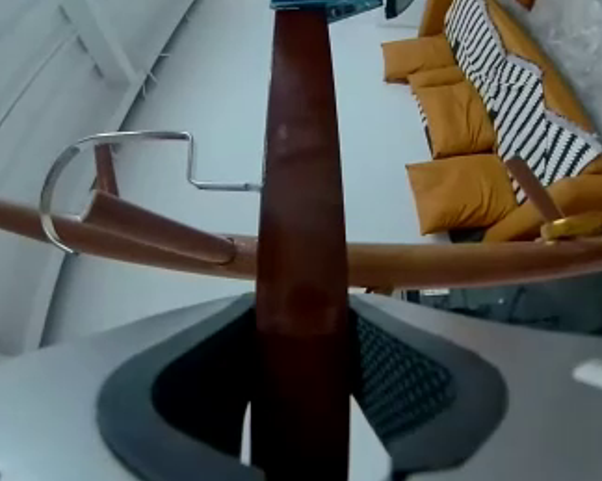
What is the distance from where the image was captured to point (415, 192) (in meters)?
1.38

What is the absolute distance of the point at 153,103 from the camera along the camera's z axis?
178.1 centimetres

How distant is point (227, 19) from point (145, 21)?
0.79m

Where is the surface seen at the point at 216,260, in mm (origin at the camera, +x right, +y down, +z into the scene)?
(-54, 14, 180)

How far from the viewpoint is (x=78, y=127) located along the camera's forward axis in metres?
1.47

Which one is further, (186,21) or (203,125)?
(186,21)

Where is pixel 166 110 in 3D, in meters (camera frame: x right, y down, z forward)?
(-0.985, -0.897, 1.745)

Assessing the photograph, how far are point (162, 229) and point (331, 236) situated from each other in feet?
0.29

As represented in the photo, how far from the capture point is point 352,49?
6.050 feet

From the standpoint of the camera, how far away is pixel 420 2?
5.601ft

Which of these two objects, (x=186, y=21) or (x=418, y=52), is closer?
(x=418, y=52)

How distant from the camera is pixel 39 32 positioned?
92.4cm

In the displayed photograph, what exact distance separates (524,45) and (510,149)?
537mm

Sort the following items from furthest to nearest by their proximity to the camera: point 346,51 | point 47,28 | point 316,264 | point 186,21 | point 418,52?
point 186,21 → point 346,51 → point 418,52 → point 47,28 → point 316,264

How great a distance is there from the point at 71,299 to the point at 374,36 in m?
2.88

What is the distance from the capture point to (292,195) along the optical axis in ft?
0.34

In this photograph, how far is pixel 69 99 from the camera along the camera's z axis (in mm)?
1322

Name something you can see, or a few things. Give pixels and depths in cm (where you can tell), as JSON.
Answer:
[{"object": "short peg", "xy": [157, 229], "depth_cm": 13.7}, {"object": "clothes hanger", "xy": [301, 168]}]
